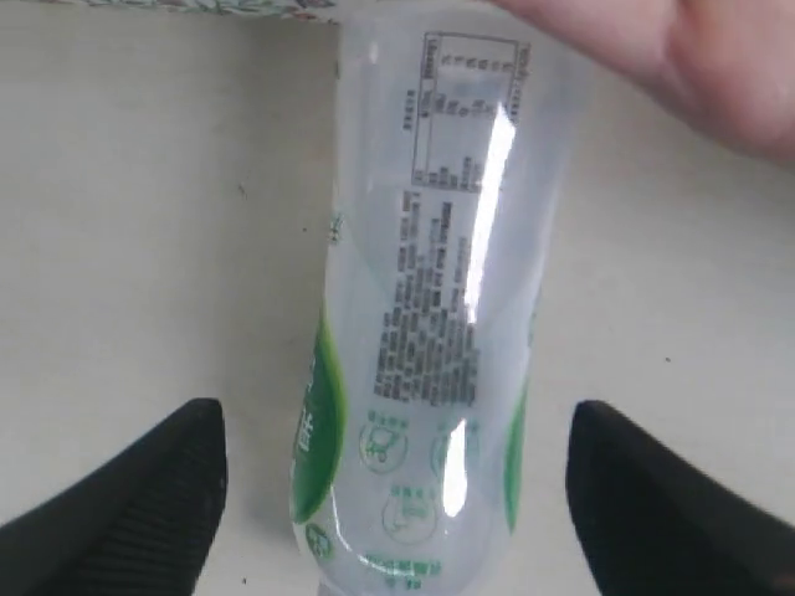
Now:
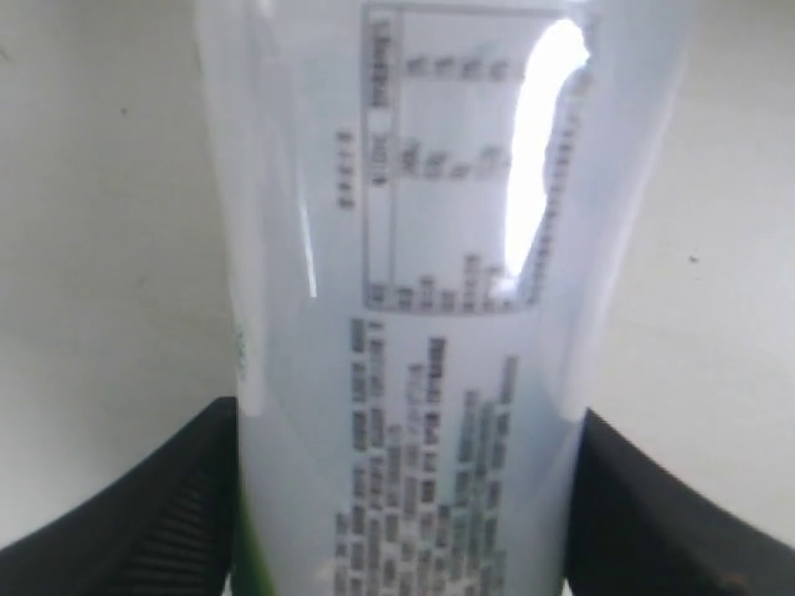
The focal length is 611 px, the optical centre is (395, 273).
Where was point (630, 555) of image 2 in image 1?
on the gripper
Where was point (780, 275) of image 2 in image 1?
[730, 376]
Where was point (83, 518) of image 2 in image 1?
on the gripper
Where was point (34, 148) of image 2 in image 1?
[243, 247]
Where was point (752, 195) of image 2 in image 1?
[704, 317]
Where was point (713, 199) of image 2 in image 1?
[678, 317]
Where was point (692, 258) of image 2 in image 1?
[666, 358]
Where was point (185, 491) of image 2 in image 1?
on the gripper
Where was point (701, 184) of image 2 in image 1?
[669, 306]
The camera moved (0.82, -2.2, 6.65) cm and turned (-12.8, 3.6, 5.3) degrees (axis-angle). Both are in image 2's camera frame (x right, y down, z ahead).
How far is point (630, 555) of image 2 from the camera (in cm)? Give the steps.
In image 1: it moves with the camera, so can't triangulate
Depth by eye ~ 8.3 cm
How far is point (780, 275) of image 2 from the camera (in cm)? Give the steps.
In image 1: (730, 376)
Lens distortion: small
Without the rotation = (730, 376) rotated by (12.8, -3.6, -5.3) degrees = (681, 209)
Shift in x = 681 - 780 = -99 px
Pixels from centre = 681 - 395 = 286 px
Depth = (focal length * move right - pixels from centre * move ahead) / shift = (611 * 0.82 - 286 * 6.65) / (-99) = (501.02 - 1901.9) / (-99) = -1400.88 / (-99) = 14.2 cm
